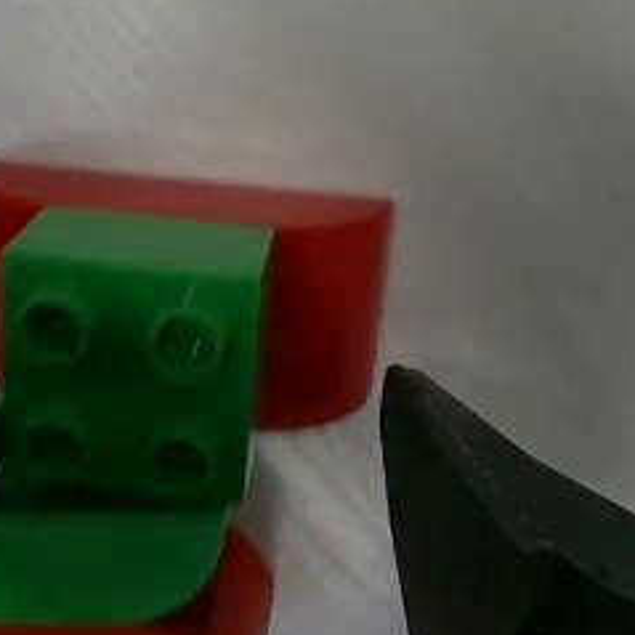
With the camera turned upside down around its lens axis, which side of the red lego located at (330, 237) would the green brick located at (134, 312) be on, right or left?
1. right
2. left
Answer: 1
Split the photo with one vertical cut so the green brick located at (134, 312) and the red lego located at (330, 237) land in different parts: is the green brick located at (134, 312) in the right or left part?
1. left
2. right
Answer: 1
